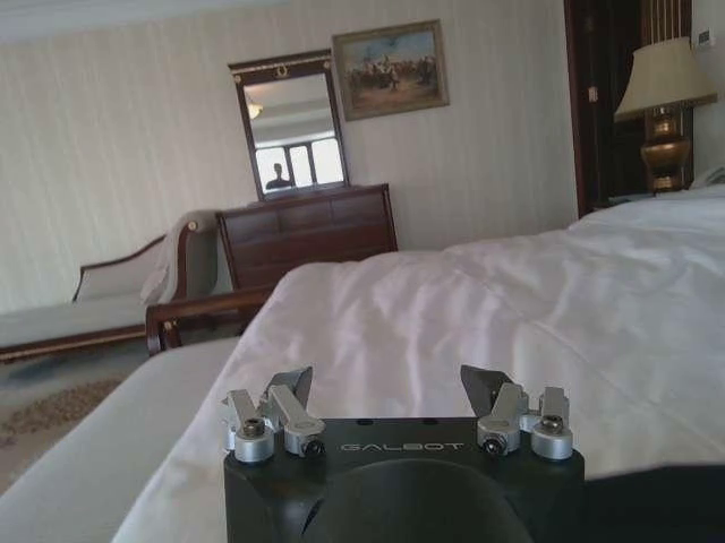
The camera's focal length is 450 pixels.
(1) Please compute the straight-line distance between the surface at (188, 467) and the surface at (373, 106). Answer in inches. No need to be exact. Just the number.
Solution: 130
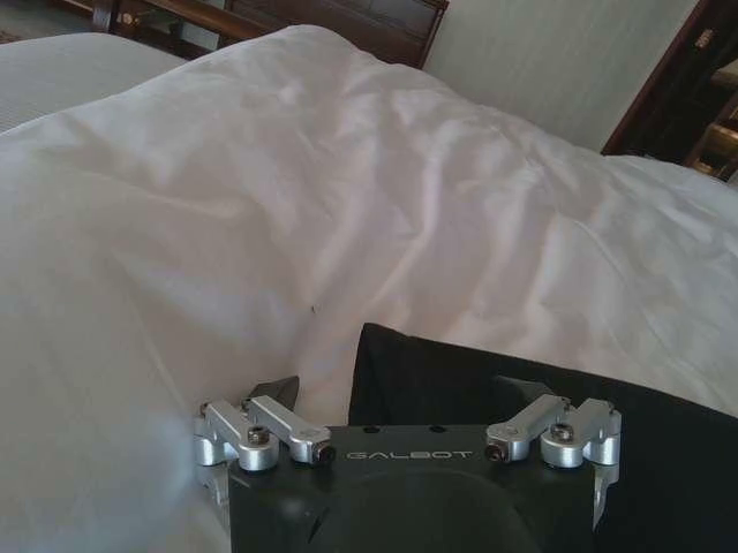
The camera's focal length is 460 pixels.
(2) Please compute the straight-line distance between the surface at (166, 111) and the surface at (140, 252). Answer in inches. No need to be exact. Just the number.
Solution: 7
